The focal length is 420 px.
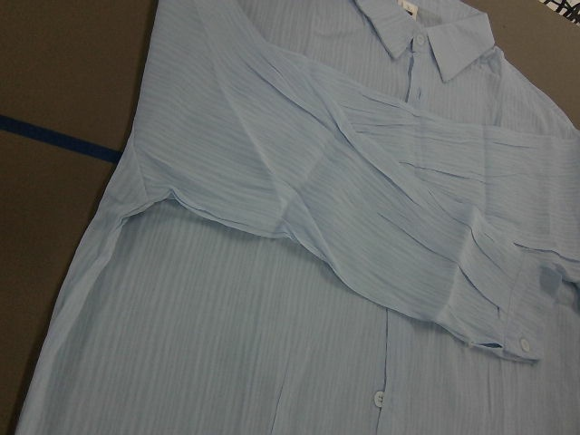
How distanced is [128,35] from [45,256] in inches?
7.18

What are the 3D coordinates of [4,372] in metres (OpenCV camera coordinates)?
(-0.173, 0.092, 0.253)

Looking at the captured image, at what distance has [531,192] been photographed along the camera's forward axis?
1.569 ft

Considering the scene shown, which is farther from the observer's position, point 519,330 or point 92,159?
point 519,330

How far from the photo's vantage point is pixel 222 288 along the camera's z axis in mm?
316

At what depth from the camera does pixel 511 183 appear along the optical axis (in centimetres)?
46.8

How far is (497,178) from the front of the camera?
46.1 cm

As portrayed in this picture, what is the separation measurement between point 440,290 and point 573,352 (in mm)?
191

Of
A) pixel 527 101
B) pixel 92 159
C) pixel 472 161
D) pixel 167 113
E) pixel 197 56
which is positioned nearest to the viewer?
pixel 92 159

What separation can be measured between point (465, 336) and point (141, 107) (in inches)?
13.59

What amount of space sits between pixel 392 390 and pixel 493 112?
332mm

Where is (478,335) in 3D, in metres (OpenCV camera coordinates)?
(0.177, 0.110, 0.399)

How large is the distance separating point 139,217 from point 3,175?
0.292ft

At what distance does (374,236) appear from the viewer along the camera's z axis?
38.0cm

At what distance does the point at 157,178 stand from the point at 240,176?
0.065m

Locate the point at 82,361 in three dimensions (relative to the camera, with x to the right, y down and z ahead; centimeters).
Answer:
(-13.4, 9.0, 27.0)

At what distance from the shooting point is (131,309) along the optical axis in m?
0.288

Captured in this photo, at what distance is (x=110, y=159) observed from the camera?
30.5 cm

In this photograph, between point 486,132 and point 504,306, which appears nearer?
point 504,306

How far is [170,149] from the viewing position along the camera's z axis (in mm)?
320

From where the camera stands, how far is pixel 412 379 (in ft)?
1.188

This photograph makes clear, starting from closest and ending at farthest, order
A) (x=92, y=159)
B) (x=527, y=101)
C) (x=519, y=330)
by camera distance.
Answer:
(x=92, y=159) → (x=519, y=330) → (x=527, y=101)

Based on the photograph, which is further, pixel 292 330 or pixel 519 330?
pixel 519 330
